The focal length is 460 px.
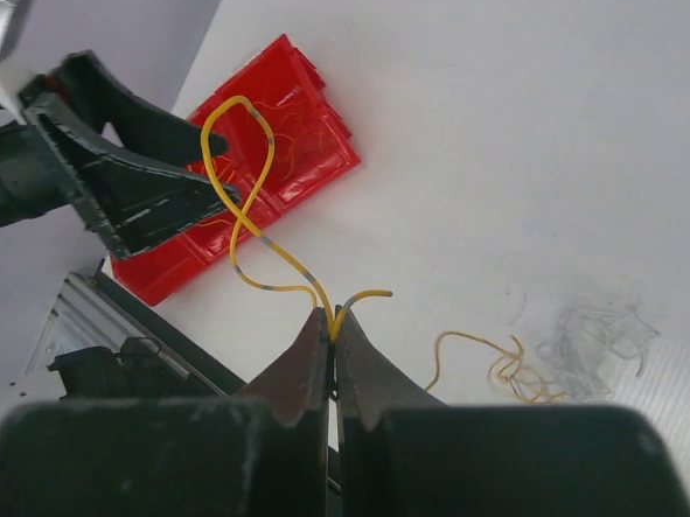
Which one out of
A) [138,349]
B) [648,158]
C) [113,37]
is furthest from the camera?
[113,37]

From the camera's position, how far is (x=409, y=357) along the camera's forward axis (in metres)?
0.477

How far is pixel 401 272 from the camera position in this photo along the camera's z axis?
50.0cm

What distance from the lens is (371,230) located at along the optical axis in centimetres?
52.5

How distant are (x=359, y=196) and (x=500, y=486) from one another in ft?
1.704

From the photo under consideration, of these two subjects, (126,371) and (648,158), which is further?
(126,371)

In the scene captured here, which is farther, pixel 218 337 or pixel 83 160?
pixel 218 337

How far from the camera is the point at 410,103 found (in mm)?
535

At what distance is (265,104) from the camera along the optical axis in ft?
1.952

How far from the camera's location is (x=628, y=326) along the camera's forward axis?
394 mm

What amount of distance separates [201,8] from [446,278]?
0.663 metres

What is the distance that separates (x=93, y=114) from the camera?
32.0 centimetres

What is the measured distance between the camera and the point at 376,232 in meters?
0.522

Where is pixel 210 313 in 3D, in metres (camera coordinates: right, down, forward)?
(-0.182, 0.074, 0.614)

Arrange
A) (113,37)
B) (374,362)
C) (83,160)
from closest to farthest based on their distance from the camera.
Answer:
(374,362), (83,160), (113,37)

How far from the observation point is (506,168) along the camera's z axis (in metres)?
0.469

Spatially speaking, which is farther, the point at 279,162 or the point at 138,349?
the point at 138,349

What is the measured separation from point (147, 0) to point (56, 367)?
1.881 feet

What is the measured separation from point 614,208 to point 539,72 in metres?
0.163

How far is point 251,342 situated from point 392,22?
439mm

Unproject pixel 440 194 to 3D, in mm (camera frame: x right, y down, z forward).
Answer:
(103, -69, 496)

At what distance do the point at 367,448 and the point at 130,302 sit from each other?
74.1 cm

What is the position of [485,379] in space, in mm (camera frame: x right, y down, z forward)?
(135, 117, 439)
